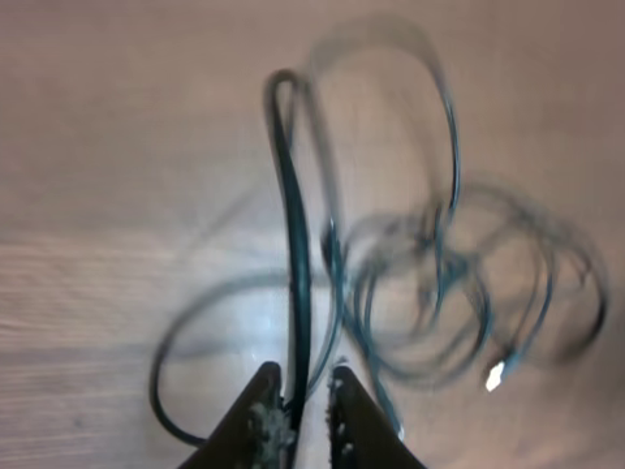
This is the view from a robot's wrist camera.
Which sits further from the lens, pixel (305, 343) or pixel (408, 196)?
Answer:
pixel (408, 196)
What distance is there between pixel (80, 38) and pixel (47, 78)?
Answer:
4.3 centimetres
depth from camera for pixel (520, 226)
Answer:
36.2 centimetres
Give me the range from the camera to pixel (595, 352).
Answer:
34.2 centimetres
Estimate the distance between the camera and pixel (47, 78).
Answer:
31.1 centimetres
